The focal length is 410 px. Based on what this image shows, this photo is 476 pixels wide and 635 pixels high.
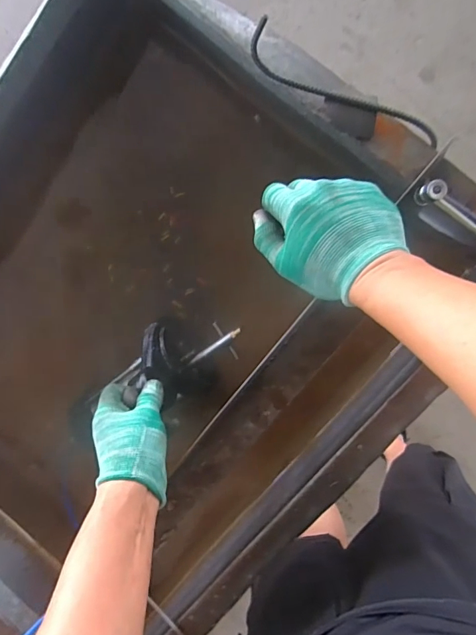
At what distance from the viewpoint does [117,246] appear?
63.3 cm

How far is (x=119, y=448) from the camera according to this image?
38.3 cm

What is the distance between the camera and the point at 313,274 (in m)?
0.346

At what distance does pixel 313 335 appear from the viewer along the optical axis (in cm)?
42.4

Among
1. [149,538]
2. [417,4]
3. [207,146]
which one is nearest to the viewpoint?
[149,538]

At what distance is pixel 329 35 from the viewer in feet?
3.584

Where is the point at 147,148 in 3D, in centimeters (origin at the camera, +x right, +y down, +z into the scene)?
(-13.6, -25.4, 61.3)

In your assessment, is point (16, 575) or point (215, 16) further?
point (16, 575)

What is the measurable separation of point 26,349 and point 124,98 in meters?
0.414

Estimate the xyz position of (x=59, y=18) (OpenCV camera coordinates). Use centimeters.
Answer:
(-20.0, -33.4, 45.7)

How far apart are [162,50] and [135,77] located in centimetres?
5.2

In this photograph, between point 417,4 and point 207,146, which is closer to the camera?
point 207,146

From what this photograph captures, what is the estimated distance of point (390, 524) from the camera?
0.552 meters

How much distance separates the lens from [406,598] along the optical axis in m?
0.435

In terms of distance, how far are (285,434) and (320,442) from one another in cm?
13.2

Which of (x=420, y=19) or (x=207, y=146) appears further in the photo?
(x=420, y=19)

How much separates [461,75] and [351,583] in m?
1.192

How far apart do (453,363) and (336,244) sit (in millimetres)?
131

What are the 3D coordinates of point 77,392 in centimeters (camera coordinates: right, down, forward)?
(-25.3, 11.8, 64.2)

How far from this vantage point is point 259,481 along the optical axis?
642mm

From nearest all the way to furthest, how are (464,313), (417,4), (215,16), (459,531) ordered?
(464,313) < (215,16) < (459,531) < (417,4)

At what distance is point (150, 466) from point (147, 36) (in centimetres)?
56.9

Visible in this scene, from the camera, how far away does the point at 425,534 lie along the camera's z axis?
0.504 m
